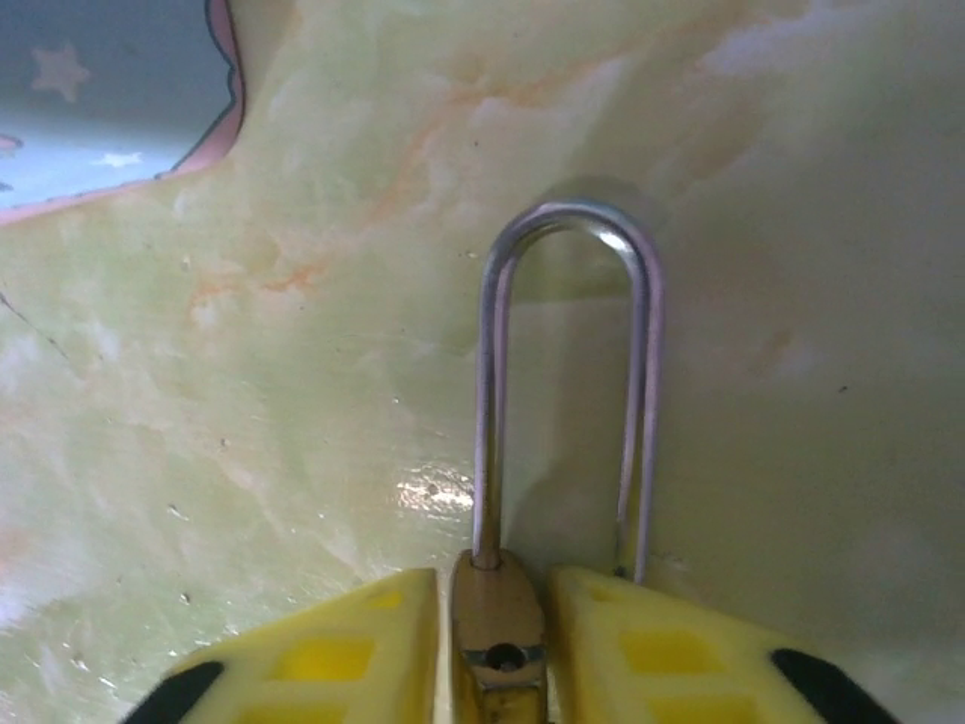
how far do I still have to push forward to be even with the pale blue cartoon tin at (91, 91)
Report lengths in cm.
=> 1.6 centimetres
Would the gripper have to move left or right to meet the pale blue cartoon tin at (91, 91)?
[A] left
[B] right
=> A
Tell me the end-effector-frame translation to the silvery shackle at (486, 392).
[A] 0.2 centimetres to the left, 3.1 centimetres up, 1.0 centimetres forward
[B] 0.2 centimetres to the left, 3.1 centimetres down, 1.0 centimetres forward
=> A
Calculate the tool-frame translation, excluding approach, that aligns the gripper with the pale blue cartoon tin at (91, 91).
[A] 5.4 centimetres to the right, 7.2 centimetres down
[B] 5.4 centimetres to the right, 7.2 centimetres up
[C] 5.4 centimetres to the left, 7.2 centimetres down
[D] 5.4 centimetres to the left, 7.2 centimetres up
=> D
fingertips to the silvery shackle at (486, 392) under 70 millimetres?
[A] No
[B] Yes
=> B
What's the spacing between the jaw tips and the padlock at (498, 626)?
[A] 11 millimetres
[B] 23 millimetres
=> A
